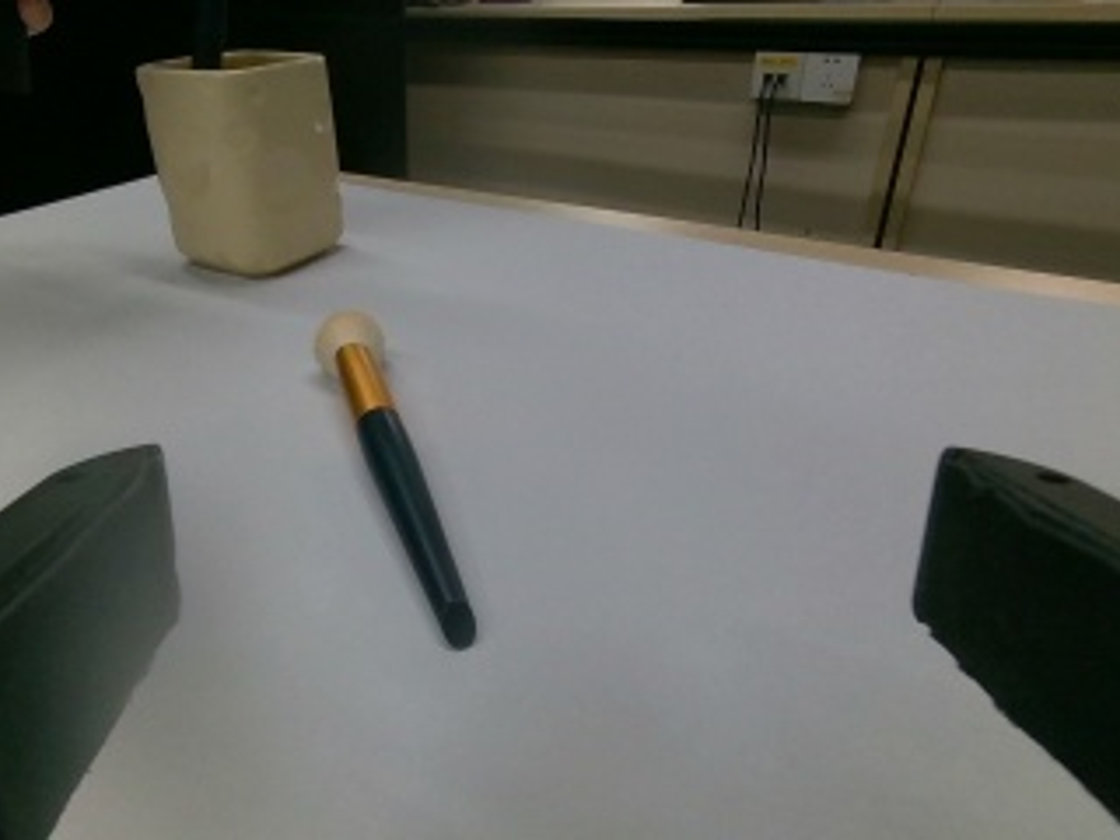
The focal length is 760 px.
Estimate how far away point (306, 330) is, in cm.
36.5
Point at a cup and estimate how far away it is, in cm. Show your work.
Pixel: (243, 131)
Opposite edges: (160, 175), (334, 153)
Apparent size = √((334 − 160)² + (175 − 153)²) = 175 px
Real size ≈ 9.5 cm
Depth = focal length × real size / apparent size = 760 × 9.5 / 175 = 41.3 cm
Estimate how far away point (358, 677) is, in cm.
18.5
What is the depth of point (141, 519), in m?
0.079
